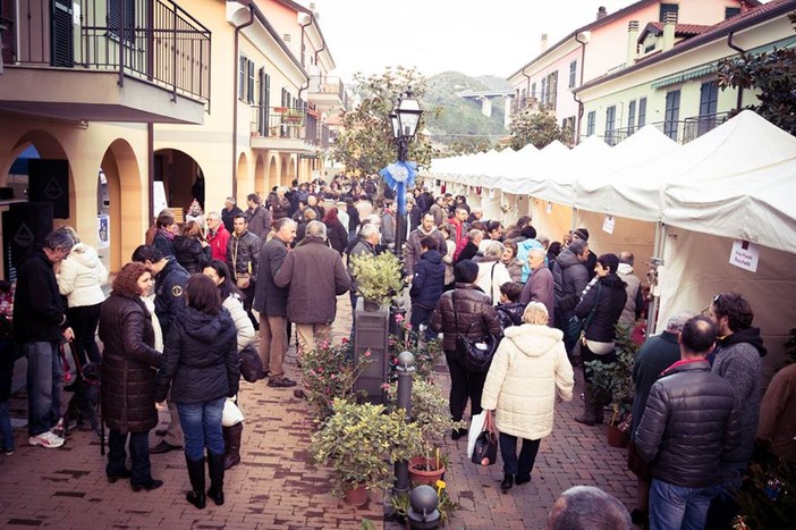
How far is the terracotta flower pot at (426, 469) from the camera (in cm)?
646.5
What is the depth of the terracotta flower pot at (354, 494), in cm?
628.9
